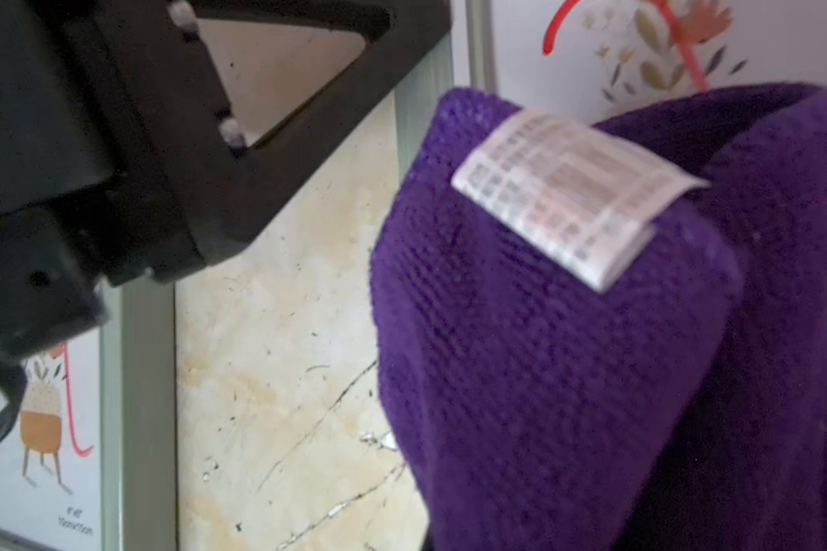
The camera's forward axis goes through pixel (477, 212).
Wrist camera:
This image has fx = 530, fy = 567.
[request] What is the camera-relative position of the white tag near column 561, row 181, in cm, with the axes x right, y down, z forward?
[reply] [1.0, -0.3, 7.1]
